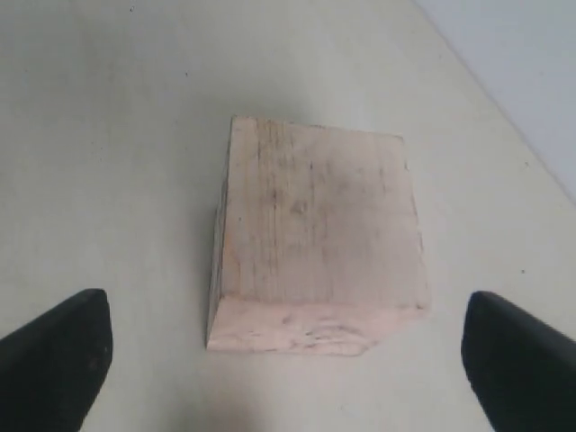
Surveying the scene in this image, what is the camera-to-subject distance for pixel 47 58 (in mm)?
277

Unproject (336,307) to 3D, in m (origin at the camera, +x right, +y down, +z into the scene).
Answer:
(0.017, 0.036, 0.150)

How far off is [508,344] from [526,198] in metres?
0.223

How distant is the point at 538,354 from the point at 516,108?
27.6 centimetres

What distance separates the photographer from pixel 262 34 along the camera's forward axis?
0.326 metres

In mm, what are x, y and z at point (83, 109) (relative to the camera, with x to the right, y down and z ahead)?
(-120, -54, 263)

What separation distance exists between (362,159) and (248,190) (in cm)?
4.9

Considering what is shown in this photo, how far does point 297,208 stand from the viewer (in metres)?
0.163

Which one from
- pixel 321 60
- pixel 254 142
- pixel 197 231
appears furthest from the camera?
pixel 321 60

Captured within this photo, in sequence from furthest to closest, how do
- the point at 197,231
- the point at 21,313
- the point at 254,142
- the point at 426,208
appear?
the point at 426,208
the point at 197,231
the point at 21,313
the point at 254,142

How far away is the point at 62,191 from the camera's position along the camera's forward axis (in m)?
0.234

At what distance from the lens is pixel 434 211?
0.273 meters

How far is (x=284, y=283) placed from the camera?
0.489 ft

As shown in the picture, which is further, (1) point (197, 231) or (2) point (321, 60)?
(2) point (321, 60)

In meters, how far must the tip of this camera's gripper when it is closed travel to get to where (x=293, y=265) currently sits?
0.034

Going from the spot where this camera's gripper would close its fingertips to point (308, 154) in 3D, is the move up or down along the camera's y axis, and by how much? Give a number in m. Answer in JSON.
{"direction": "up", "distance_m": 0.050}

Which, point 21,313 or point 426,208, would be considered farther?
point 426,208

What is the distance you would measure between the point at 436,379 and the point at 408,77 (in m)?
0.212

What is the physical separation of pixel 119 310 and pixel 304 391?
0.094 meters

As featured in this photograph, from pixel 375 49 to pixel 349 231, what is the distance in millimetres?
225

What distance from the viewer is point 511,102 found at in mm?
322

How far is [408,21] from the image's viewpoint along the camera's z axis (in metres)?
0.367

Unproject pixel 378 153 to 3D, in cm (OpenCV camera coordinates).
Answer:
(3.8, -2.0, 18.2)

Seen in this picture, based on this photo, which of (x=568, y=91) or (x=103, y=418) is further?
(x=568, y=91)

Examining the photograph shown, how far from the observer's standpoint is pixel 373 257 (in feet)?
0.523

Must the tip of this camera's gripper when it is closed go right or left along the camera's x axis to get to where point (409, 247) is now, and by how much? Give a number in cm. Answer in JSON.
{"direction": "right", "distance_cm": 4.6}

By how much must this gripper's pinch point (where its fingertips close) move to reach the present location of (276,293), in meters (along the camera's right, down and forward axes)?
(-0.003, -0.001, 0.027)
